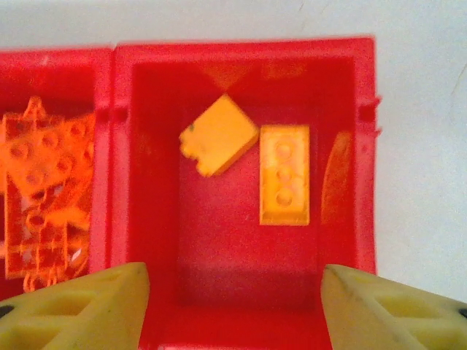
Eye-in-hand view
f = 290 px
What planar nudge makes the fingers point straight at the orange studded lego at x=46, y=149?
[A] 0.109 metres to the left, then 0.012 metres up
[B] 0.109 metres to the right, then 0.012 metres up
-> [A] 0.109 metres to the left, then 0.012 metres up
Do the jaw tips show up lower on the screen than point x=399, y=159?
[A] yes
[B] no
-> [A] yes
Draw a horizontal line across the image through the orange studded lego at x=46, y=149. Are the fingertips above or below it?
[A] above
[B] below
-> [B] below
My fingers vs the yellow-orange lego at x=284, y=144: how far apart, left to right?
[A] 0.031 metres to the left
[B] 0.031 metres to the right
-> [B] 0.031 metres to the right
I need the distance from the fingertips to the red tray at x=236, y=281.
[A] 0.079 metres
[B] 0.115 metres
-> [B] 0.115 metres
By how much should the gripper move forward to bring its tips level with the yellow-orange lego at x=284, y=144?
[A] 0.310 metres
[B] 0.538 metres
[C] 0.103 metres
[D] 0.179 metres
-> [C] 0.103 metres
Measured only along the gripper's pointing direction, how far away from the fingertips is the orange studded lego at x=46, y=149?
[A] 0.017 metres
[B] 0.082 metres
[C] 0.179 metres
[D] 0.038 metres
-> [B] 0.082 metres
